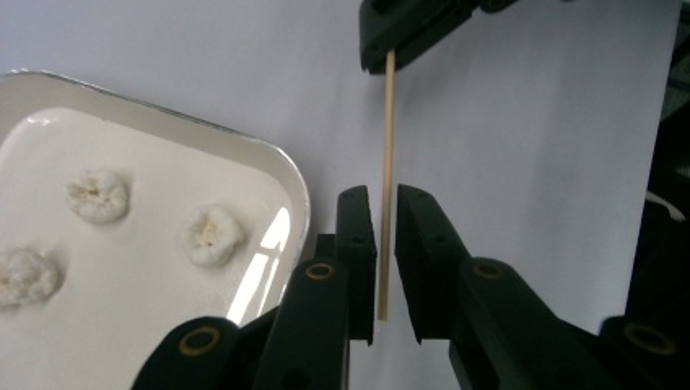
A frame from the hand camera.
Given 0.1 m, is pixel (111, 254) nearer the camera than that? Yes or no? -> no
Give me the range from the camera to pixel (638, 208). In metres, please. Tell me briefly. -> 0.147 m or so.
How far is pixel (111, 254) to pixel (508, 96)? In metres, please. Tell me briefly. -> Roughly 0.183 m.
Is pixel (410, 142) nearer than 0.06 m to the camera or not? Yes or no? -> no
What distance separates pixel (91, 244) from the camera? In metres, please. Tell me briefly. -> About 0.144 m.
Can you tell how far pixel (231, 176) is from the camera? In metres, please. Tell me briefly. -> The camera is 0.150 m from pixel (231, 176).
